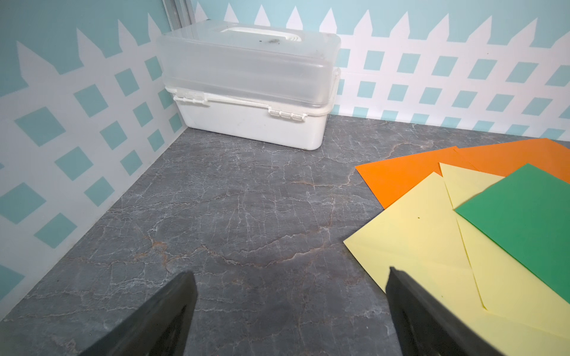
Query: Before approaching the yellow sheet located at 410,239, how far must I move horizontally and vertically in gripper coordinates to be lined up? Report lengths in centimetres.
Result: right by 13.7cm / down by 7.4cm
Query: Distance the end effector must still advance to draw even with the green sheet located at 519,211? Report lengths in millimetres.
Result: about 138mm
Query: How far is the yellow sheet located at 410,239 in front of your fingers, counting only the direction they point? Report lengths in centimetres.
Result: about 10.4cm
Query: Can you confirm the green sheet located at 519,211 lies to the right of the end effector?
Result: yes
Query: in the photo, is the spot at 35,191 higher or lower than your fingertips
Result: higher
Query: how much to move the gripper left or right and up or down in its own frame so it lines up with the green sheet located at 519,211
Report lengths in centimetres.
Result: right by 28.9cm / down by 6.5cm
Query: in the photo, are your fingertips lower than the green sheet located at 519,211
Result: yes
